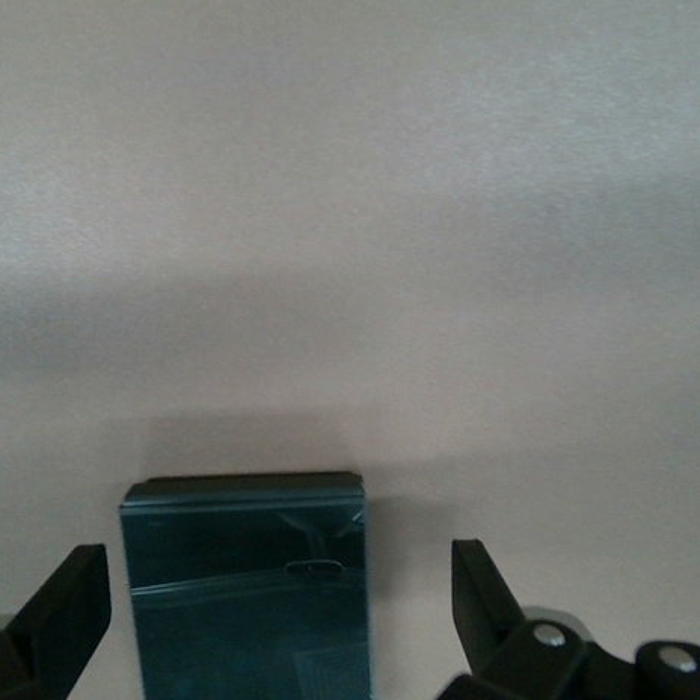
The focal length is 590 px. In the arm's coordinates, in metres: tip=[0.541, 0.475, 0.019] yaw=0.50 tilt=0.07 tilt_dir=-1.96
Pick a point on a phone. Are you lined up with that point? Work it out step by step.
Phone: at (248, 578)
Where the gripper would land: (280, 552)
Offset right in the picture ≈ -0.008 m
Offset up in the picture ≈ -0.004 m
Picture right, in the arm's axes = (cos(yaw), sin(yaw)) = (cos(0.50), sin(0.50)) = (0.878, 0.479)
Picture up, in the arm's axes = (-sin(yaw), cos(yaw)) = (-0.479, 0.878)
Move = offset right * picture right + offset up * picture up = -0.008 * (0.878, 0.479) + (-0.004) * (-0.479, 0.878) = (-0.005, -0.007) m
Target = tip + move = (0.541, 0.475) + (-0.005, -0.007) = (0.536, 0.468) m
Length of the move = sqrt((-0.005)^2 + (-0.007)^2) = 0.009 m
Lined up (within 0.02 m)? 0.009 < 0.02, so yes
